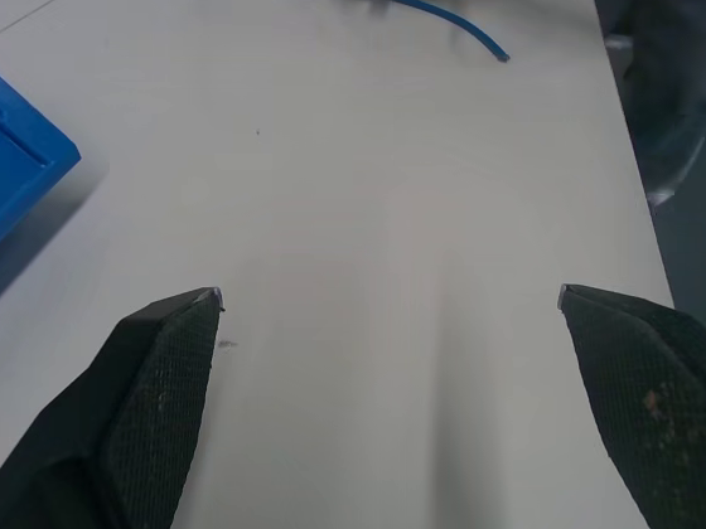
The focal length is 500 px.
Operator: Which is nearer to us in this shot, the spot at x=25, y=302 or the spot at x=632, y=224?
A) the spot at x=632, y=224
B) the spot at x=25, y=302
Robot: B
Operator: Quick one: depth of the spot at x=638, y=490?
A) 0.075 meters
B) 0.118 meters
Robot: A
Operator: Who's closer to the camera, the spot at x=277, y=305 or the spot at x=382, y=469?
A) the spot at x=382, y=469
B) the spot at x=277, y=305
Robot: A
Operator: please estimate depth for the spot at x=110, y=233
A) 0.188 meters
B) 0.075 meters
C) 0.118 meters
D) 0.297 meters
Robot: A
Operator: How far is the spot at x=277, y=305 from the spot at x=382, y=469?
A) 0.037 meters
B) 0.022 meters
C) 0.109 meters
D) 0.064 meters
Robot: D
